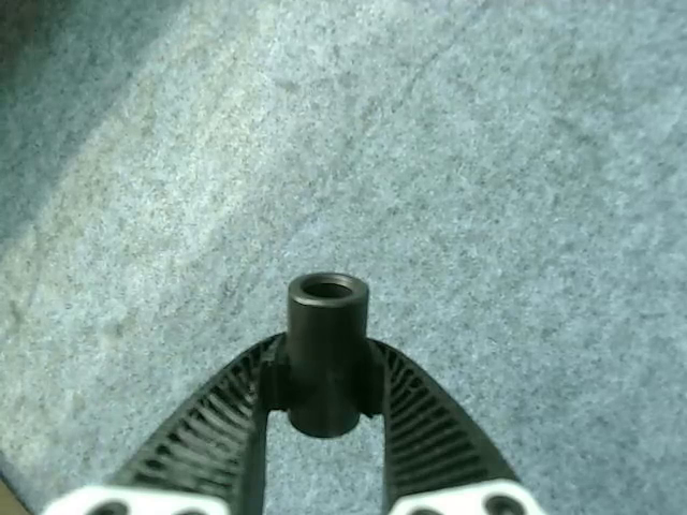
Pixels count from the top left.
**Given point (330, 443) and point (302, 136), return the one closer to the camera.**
Measured from the camera, the closer of point (330, 443) and point (302, 136) is point (330, 443).

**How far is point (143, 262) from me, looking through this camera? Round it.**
Point (143, 262) is at a depth of 21 centimetres.

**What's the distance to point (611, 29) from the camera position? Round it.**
From the lens, point (611, 29) is about 17 centimetres away.

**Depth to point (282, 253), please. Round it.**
The distance from the camera to point (282, 253) is 19 centimetres.

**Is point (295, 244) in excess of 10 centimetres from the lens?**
yes

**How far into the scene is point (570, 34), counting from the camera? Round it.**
Point (570, 34) appears at a camera distance of 17 centimetres.

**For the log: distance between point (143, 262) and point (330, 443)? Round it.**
The Euclidean distance from point (143, 262) to point (330, 443) measures 11 centimetres.

